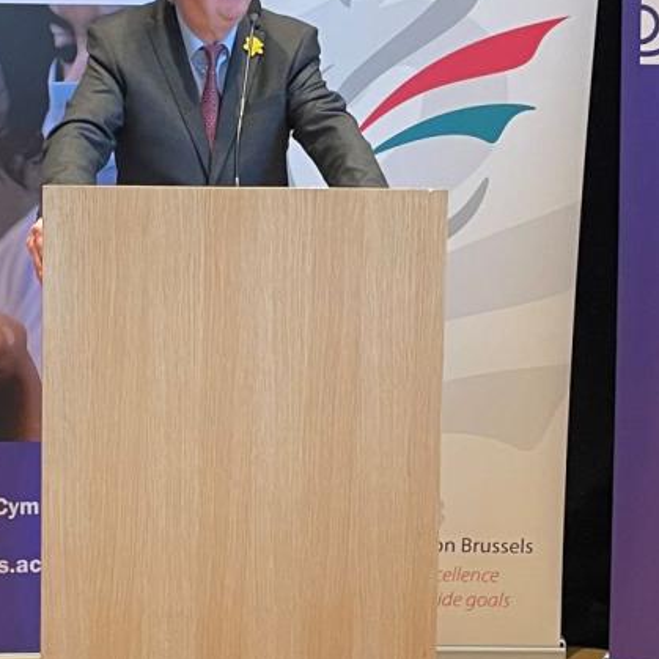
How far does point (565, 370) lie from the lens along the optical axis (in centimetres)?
384

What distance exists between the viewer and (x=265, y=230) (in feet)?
7.23

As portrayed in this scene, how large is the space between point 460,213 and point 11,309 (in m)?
1.11

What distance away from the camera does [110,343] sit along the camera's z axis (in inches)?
86.6

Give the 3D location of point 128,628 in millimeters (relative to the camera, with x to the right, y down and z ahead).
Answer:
(-297, 440, 2254)

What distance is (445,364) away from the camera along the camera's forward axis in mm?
3889

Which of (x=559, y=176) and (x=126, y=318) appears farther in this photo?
(x=559, y=176)

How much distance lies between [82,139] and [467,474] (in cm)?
158

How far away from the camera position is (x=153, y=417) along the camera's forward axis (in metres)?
2.22

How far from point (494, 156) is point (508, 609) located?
113 centimetres

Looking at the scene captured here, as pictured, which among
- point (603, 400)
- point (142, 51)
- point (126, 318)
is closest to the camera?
point (126, 318)

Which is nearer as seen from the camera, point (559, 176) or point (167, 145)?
point (167, 145)

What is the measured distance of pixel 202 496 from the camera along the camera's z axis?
7.37 feet

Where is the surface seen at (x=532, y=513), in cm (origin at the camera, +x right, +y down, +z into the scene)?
(50, 45, 387)

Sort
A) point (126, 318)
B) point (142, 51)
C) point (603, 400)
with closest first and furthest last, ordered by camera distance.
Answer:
1. point (126, 318)
2. point (142, 51)
3. point (603, 400)

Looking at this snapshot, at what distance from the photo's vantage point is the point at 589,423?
4.38 m

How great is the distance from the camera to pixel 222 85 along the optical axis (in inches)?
109

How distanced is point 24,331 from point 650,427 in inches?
59.1

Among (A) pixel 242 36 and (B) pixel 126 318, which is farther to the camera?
(A) pixel 242 36

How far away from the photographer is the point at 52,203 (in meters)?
2.13

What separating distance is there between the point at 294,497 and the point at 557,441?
1699mm

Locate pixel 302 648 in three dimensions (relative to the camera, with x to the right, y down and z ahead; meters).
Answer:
(-0.04, 0.47, 2.29)

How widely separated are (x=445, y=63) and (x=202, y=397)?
1.72 meters
